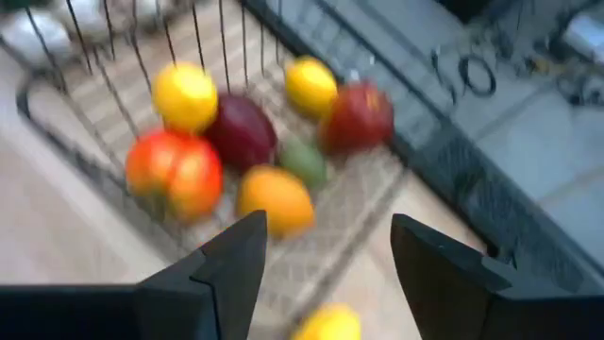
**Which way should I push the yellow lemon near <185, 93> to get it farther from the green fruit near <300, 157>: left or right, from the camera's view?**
left

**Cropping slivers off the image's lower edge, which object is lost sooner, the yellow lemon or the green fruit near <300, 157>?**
the green fruit

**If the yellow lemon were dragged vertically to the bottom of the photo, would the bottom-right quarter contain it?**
no

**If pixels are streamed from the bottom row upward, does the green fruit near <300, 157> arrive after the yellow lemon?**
no

